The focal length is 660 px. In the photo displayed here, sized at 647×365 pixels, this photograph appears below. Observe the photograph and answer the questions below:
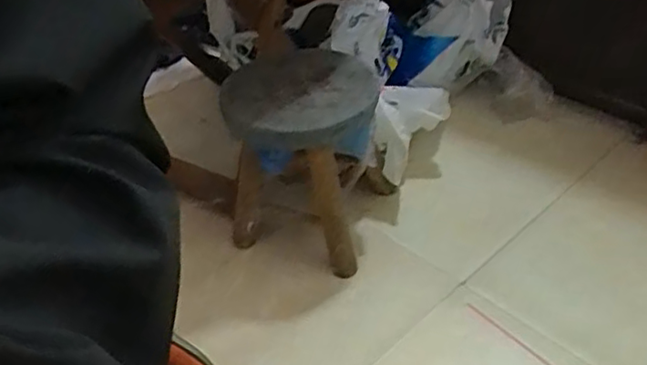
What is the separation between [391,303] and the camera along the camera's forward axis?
1.150m

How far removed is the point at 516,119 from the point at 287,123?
764 mm

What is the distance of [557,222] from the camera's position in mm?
1303

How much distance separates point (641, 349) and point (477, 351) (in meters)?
0.263

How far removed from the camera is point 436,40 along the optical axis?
165.1 cm

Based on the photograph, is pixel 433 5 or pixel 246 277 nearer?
pixel 246 277

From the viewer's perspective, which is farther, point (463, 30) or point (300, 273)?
point (463, 30)

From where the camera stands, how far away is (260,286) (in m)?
1.233

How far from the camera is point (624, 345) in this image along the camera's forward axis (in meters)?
1.057

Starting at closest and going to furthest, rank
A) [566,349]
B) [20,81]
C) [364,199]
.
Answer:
1. [20,81]
2. [566,349]
3. [364,199]

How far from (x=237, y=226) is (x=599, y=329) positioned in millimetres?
660

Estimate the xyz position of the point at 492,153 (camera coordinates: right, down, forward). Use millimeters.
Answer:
(396, -67, 1548)

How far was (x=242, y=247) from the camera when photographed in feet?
4.165

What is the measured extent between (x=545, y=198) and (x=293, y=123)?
1.958 feet

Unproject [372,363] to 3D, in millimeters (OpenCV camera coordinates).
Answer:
(77, 287, 1048)

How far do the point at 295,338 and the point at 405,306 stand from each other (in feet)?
0.648

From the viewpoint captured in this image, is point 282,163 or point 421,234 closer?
point 282,163

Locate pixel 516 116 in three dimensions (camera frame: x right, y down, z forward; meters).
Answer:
(0.473, -0.162, 1.619)

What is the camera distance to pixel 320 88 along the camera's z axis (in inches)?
42.87

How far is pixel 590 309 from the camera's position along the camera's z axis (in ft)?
3.618

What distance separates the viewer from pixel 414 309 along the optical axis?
3.725 feet

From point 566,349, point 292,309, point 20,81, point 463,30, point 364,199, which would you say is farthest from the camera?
point 463,30

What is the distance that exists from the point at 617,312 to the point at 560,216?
0.887 ft
